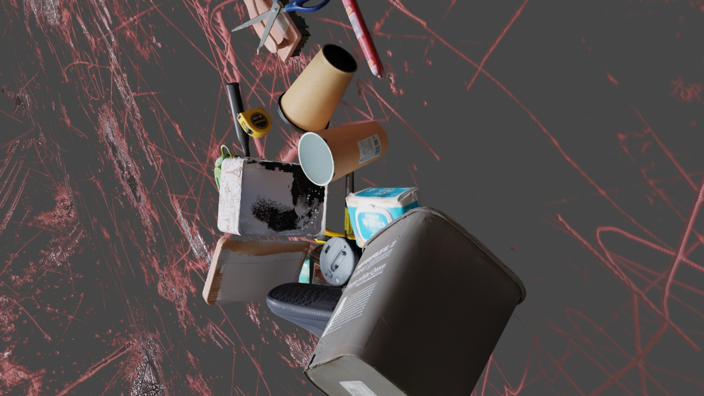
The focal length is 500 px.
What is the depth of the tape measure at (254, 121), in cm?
96.9
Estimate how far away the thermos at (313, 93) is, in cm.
78.8
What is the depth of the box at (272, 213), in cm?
88.0
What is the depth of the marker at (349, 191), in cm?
86.5
